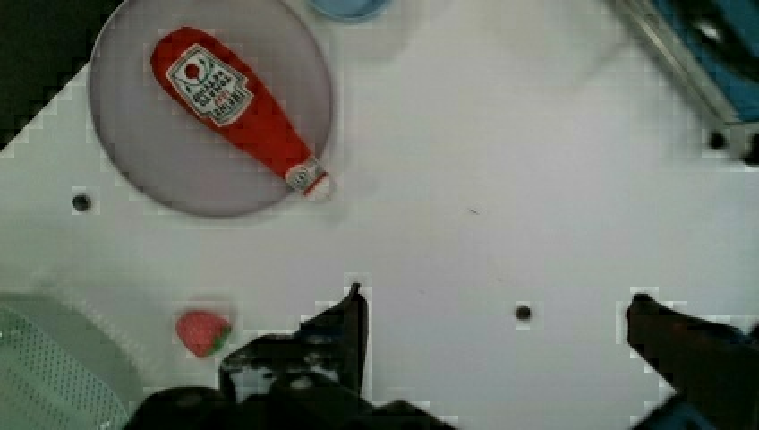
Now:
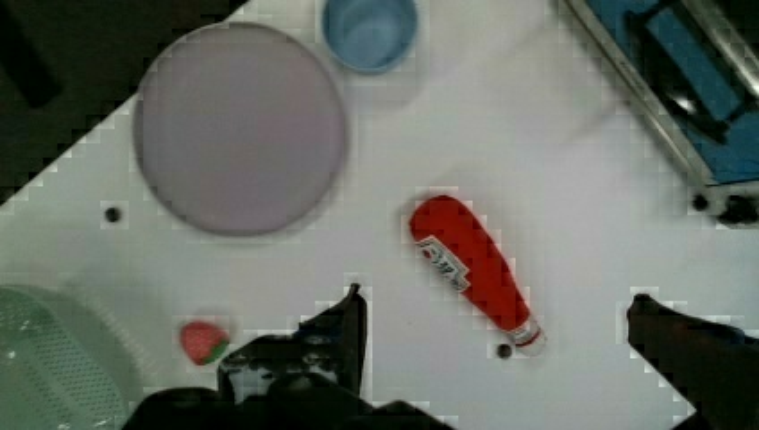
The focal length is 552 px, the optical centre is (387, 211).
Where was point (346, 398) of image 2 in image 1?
on the gripper
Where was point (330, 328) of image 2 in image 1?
on the gripper
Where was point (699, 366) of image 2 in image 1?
on the gripper
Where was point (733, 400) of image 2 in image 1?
on the gripper
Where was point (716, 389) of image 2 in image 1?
on the gripper
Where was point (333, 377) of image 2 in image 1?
on the gripper
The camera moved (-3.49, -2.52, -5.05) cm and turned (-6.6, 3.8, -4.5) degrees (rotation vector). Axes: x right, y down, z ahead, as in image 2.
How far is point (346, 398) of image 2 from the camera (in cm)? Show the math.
Match in image 1: it moves with the camera, so can't triangulate
Depth by eye ≈ 10.0 cm
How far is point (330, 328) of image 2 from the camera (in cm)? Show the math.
Match in image 1: it moves with the camera, so can't triangulate
Depth by eye ≈ 12.8 cm
